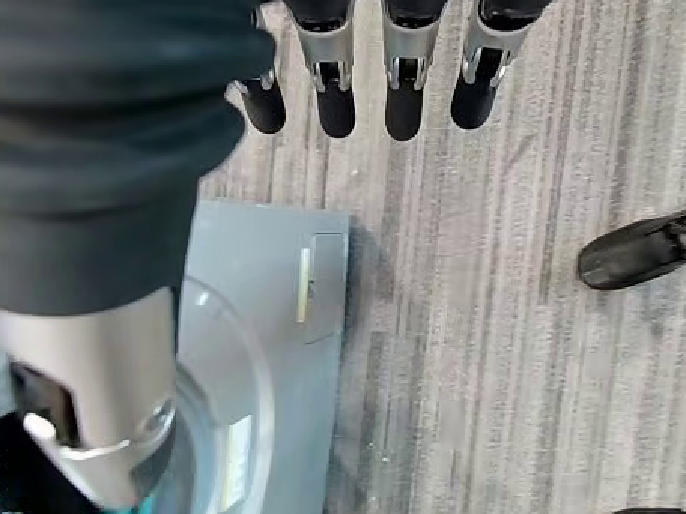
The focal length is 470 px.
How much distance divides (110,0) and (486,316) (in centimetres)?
61.0

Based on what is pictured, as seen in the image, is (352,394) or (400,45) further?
(352,394)

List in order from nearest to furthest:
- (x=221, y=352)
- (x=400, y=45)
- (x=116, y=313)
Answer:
(x=116, y=313), (x=400, y=45), (x=221, y=352)

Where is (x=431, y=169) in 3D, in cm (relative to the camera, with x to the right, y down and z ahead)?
(11.8, -11.9, 63.1)

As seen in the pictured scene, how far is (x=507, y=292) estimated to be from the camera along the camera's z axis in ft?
1.97

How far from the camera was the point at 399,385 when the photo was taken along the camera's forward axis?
0.66 meters

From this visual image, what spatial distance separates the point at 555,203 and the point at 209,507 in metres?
0.51

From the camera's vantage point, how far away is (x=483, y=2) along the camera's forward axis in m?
0.10

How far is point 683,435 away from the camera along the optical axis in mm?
531

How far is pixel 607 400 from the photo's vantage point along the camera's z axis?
1.840 ft

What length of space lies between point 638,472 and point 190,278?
555 mm

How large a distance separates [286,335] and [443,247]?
24.5 cm

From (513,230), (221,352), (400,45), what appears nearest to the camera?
(400,45)

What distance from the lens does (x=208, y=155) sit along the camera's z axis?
63 mm

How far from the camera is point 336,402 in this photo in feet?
2.29

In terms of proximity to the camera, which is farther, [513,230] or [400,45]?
[513,230]

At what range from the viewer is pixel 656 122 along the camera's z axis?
53.3 cm

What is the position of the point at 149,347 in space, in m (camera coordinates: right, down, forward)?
(-0.028, 0.013, 0.071)

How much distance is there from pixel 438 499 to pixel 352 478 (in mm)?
127

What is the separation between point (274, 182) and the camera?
28.75 inches

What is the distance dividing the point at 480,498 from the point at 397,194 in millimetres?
421

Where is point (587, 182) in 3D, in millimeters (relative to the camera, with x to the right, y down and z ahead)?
(296, -91, 561)
